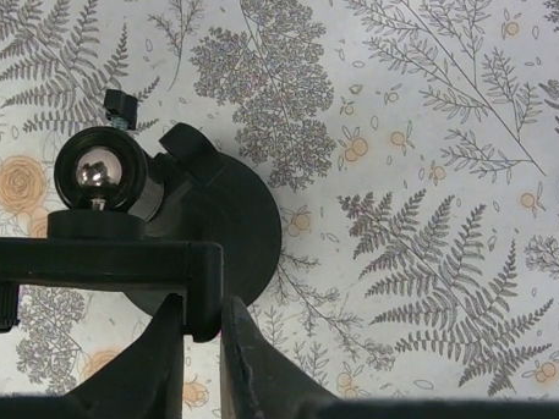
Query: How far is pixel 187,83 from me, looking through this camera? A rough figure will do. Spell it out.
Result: thirty-five centimetres
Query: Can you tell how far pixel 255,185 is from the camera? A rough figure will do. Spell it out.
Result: thirty-four centimetres
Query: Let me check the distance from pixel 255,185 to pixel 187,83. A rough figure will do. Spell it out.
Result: eight centimetres
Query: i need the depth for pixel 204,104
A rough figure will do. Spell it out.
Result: thirty-five centimetres
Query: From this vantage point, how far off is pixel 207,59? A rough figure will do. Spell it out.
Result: thirty-five centimetres
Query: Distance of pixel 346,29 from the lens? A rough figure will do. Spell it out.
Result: thirty-five centimetres
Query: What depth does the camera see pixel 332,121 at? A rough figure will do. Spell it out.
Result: thirty-five centimetres
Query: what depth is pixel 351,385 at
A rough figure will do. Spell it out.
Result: thirty-four centimetres
